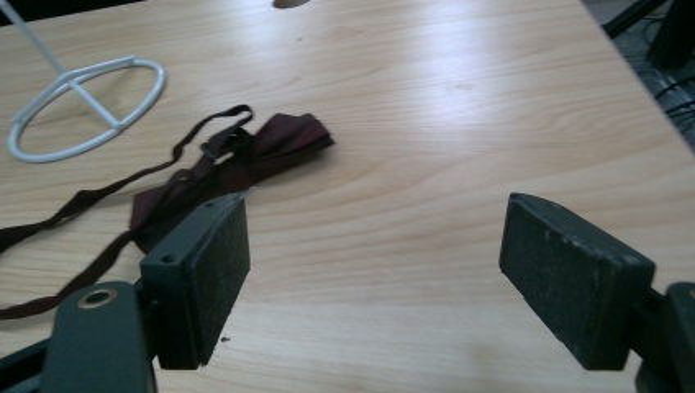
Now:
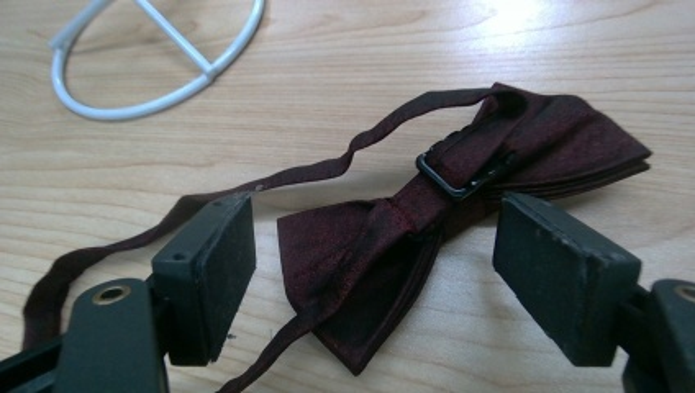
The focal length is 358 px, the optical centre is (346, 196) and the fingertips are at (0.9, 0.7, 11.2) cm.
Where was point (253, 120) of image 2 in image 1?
[141, 151]
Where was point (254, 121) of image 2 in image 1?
[141, 152]
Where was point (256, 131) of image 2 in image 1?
[141, 157]
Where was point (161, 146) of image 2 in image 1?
[77, 173]
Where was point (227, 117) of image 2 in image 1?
[124, 151]
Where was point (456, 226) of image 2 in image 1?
[231, 184]
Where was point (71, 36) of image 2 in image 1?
[28, 115]
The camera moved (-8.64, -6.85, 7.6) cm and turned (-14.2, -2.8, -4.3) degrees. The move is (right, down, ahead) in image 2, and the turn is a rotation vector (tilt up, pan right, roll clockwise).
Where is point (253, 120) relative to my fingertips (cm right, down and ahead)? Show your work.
Match in image 1: (141, 151)
Lens distortion: small
With the camera's turn undone = (141, 151) rotated by (14.2, 2.8, 4.3) degrees = (158, 43)
Shift in x = 158 − 253 = -95 px
Pixels from centre = 158 − 346 = -188 px
Depth = (focal length × move right − pixels from centre × move ahead) / shift = (358 × (-8.64) − (-188) × 7.6) / (-95) = (-3093.12 − (-1428.8)) / (-95) = -1664.32 / (-95) = 17.5 cm
Right of the camera = (x − centre x) × depth / focal length = (253 − 346) × 17.5 / 358 = -4.5 cm
Down from the camera = (y − centre y) × depth / focal length = (120 − 196) × 17.5 / 358 = -3.7 cm
From the fingertips = (right, down, depth) − fingertips = (-4.5, -3.7, 17.5) − (0.9, 0.7, 11.2) = (-5.4, -4.4, 6.3) cm
Between the fingers? no
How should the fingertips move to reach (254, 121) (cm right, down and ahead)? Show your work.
Match in image 1: (141, 152)
Lens distortion: small
With the camera's turn undone = (141, 152) rotated by (14.2, 2.8, 4.3) degrees = (158, 44)
Shift in x = 158 − 254 = -96 px
Pixels from centre = 158 − 346 = -188 px
Depth = (focal length × move right − pixels from centre × move ahead) / shift = (358 × (-8.64) − (-188) × 7.6) / (-96) = (-3093.12 − (-1428.8)) / (-96) = -1664.32 / (-96) = 17.3 cm
Right of the camera = (x − centre x) × depth / focal length = (254 − 346) × 17.3 / 358 = -4.4 cm
Down from the camera = (y − centre y) × depth / focal length = (121 − 196) × 17.3 / 358 = -3.6 cm
From the fingertips = (right, down, depth) − fingertips = (-4.4, -3.6, 17.3) − (0.9, 0.7, 11.2) = (-5.3, -4.3, 6.1) cm
Between the fingers? no
